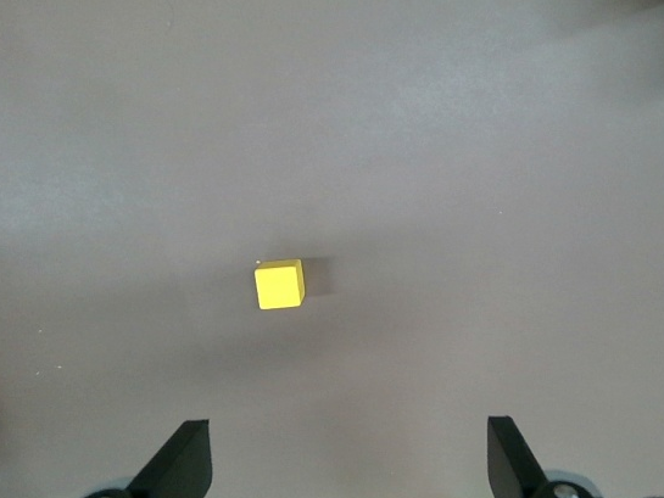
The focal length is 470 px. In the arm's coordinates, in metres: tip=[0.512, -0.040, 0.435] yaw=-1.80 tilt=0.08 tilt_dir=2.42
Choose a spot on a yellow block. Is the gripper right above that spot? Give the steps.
Yellow block: at (278, 278)
Going straight down, the gripper lands at: (381, 239)
Gap right in the picture: about -0.118 m
Gap up in the picture: about -0.037 m
Picture right, in the arm's axes = (cos(yaw), sin(yaw)) = (cos(-1.80), sin(-1.80)) = (-0.227, -0.974)
Picture up, in the arm's axes = (-sin(yaw), cos(yaw)) = (0.974, -0.227)
Move = gap right * picture right + gap up * picture up = -0.118 * (-0.227, -0.974) + (-0.037) * (0.974, -0.227) = (-0.009, 0.123) m
Goal = tip + move = (0.512, -0.040) + (-0.009, 0.123) = (0.503, 0.083) m
Length of the move = sqrt((-0.009)^2 + 0.123^2) = 0.123 m
Lined up (within 0.02 m)? 0.123 >= 0.02, so no
